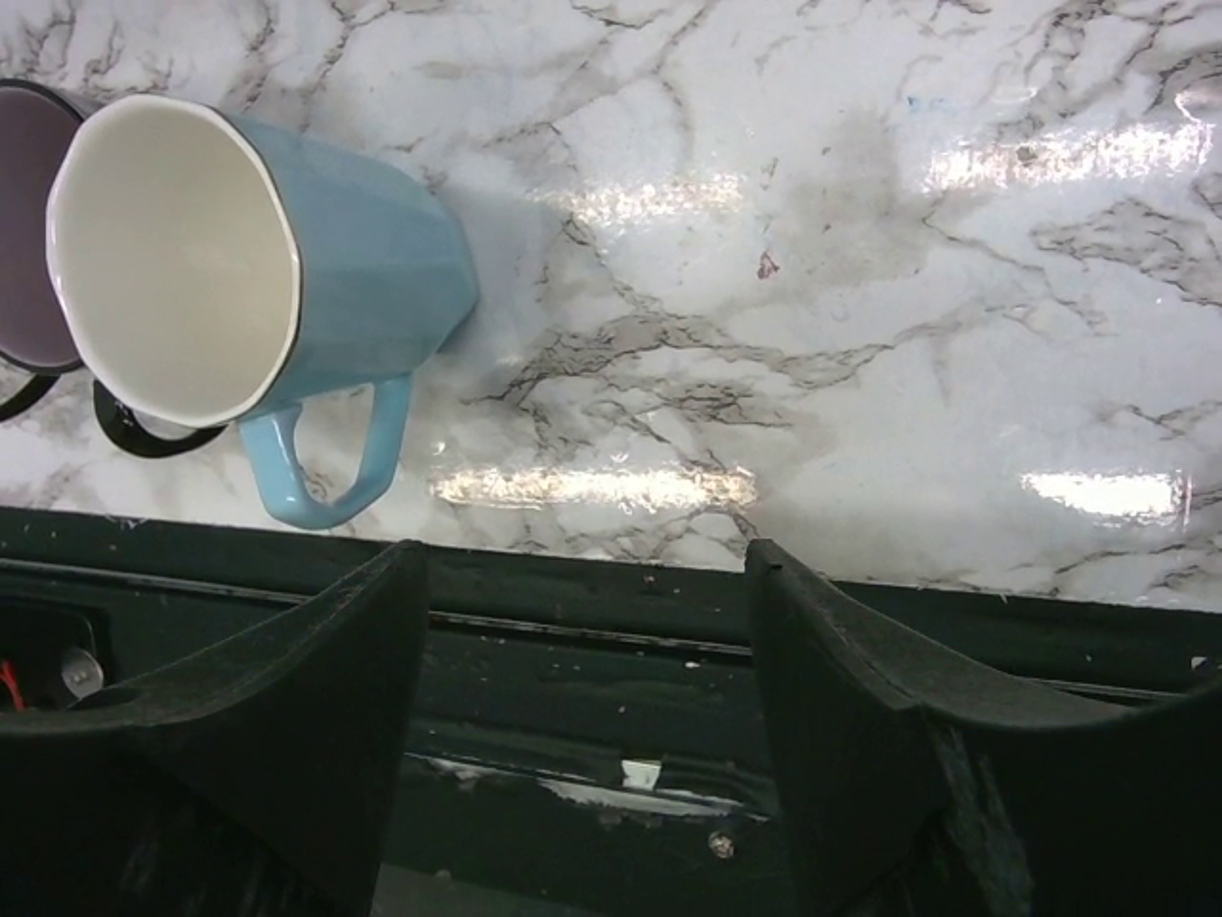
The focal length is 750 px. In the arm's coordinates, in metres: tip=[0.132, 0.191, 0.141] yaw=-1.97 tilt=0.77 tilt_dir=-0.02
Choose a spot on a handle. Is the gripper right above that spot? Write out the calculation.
Handle: pixel (270, 434)
Going straight down, the gripper lands at: (721, 459)
Gap right in the image: about -0.103 m
Gap up in the image: about 0.020 m
Image right, in the arm's axes = (cos(yaw), sin(yaw)) = (cos(-1.97), sin(-1.97)) = (-0.389, -0.921)
Image up, in the arm's axes = (-sin(yaw), cos(yaw)) = (0.921, -0.389)
Move = gap right * image right + gap up * image up = -0.103 * (-0.389, -0.921) + 0.020 * (0.921, -0.389) = (0.058, 0.087) m
Target = tip + move = (0.132, 0.191) + (0.058, 0.087) = (0.190, 0.278) m
Length of the move = sqrt(0.058^2 + 0.087^2) = 0.105 m
Lined up (within 0.02 m)? 0.105 >= 0.02, so no
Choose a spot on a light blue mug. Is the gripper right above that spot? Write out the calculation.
Light blue mug: pixel (243, 266)
Going straight down, the gripper lands at: (721, 459)
Gap right in the image: about -0.126 m
Gap up in the image: about 0.066 m
Image right, in the arm's axes = (cos(yaw), sin(yaw)) = (cos(-1.97), sin(-1.97)) = (-0.389, -0.921)
Image up, in the arm's axes = (-sin(yaw), cos(yaw)) = (0.921, -0.389)
Move = gap right * image right + gap up * image up = -0.126 * (-0.389, -0.921) + 0.066 * (0.921, -0.389) = (0.110, 0.090) m
Target = tip + move = (0.132, 0.191) + (0.110, 0.090) = (0.242, 0.281) m
Length of the move = sqrt(0.110^2 + 0.090^2) = 0.142 m
Lined up (within 0.02 m)? 0.142 >= 0.02, so no
